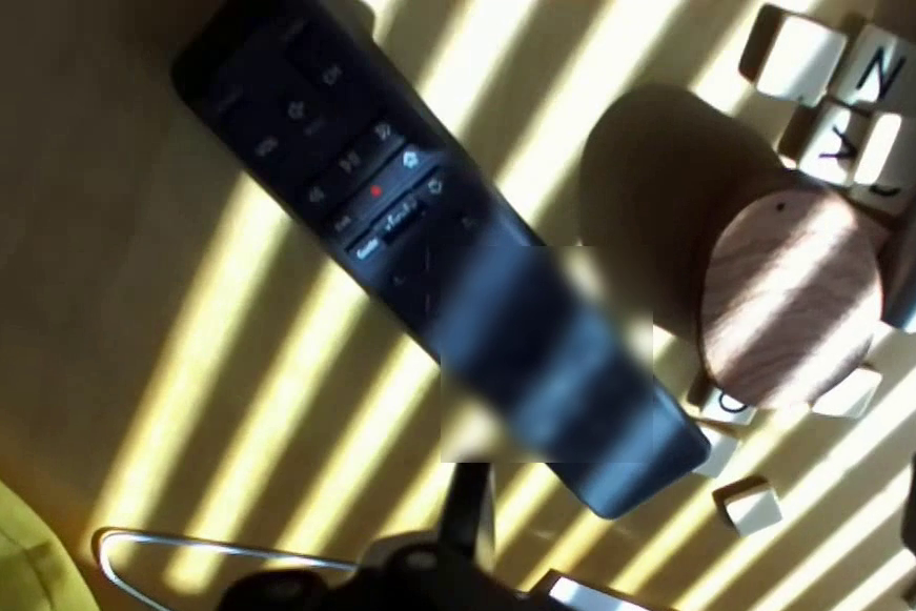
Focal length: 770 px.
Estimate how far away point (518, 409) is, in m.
0.234
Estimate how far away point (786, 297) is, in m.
0.218
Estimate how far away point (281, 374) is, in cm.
25.1
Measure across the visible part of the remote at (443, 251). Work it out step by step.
True size: about 4.4 cm
Edges: (386, 304), (502, 198)
Size in pixels = sqrt((502 - 386)^2 + (304 - 198)^2) = 157 px
